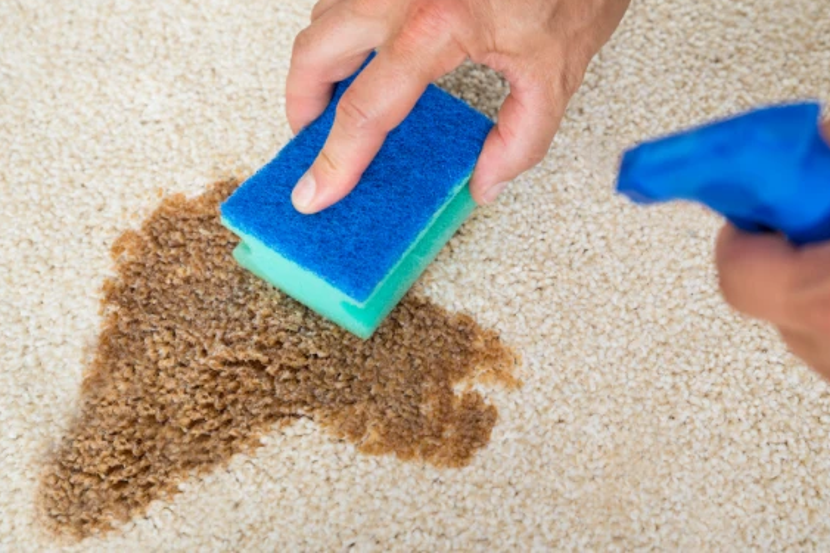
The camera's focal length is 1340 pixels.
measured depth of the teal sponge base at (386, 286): 23.1 inches.
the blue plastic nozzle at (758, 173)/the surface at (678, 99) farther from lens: The surface at (678, 99).
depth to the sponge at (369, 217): 22.8 inches.
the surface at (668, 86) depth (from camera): 26.9 inches.
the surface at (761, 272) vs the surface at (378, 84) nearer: The surface at (761, 272).
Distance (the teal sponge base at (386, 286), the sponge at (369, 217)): 1.3 inches.
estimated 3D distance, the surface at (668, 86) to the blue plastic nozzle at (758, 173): 10.8 inches.
